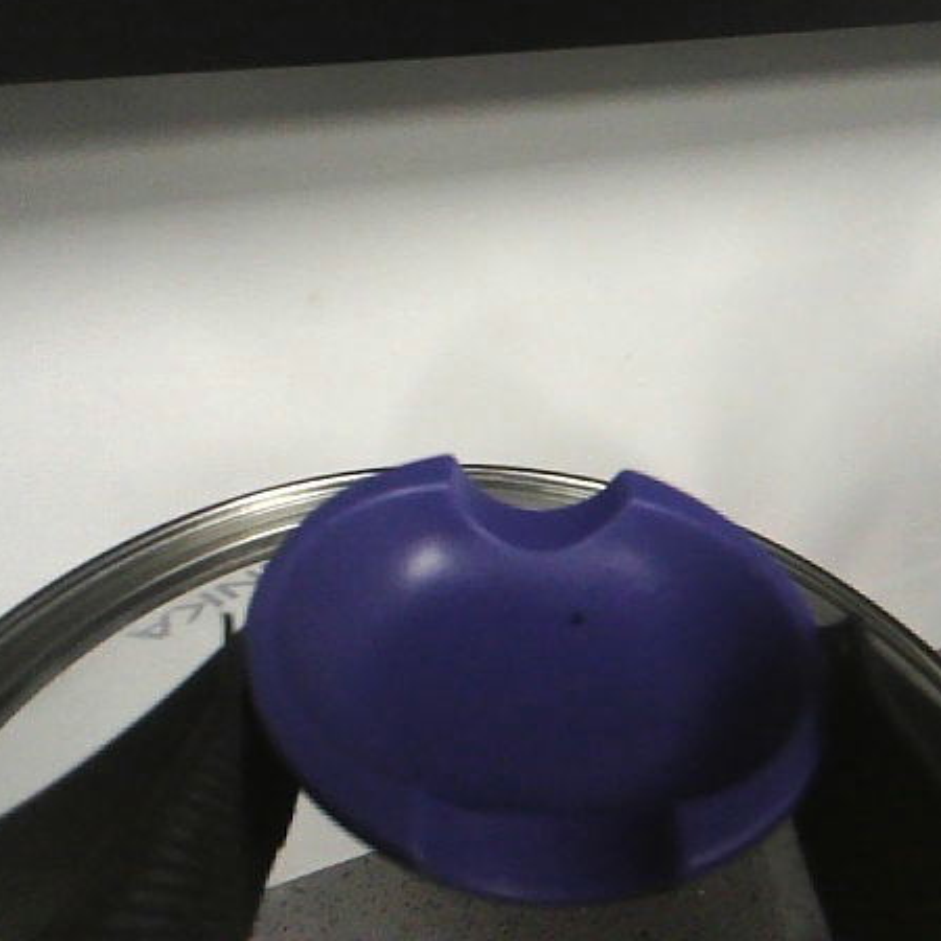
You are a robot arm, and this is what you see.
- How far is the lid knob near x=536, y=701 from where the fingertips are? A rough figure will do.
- 5 millimeters
